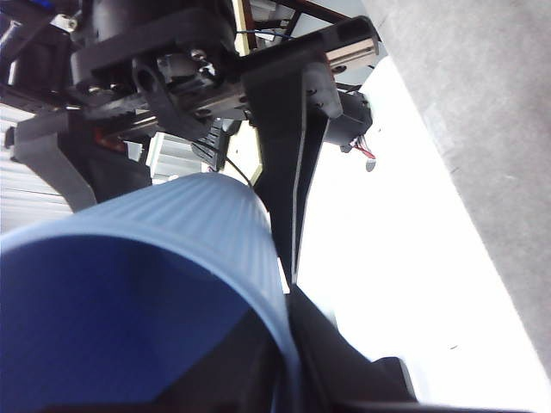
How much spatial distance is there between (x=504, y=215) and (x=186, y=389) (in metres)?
0.270

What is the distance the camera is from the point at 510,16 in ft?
0.957

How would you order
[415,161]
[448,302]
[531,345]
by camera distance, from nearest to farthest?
1. [531,345]
2. [448,302]
3. [415,161]

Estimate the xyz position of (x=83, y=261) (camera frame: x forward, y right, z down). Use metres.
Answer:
(0.135, -0.069, 0.020)

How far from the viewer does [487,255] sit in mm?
284

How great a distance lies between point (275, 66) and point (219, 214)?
0.066 metres

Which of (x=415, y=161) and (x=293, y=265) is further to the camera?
(x=415, y=161)

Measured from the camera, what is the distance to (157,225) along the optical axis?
8.0 centimetres

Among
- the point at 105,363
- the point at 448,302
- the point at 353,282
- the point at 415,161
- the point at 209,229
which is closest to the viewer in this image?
the point at 209,229

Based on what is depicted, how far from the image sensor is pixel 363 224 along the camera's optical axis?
424 millimetres

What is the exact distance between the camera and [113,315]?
145mm

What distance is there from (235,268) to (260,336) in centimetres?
2.0

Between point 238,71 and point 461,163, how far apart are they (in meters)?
0.233

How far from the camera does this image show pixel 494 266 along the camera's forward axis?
279 millimetres

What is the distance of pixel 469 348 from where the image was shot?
288 millimetres

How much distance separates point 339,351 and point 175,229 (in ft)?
0.144

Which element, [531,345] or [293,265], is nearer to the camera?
[293,265]

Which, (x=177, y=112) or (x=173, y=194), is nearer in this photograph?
(x=173, y=194)

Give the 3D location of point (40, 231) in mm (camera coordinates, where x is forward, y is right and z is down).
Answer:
(79, -49, 5)

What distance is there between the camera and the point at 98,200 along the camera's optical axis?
0.180m

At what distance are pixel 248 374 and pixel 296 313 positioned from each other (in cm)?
3.0

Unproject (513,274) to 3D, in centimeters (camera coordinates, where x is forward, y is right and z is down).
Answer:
(26.5, 15.6, 4.7)

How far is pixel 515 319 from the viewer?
0.853ft
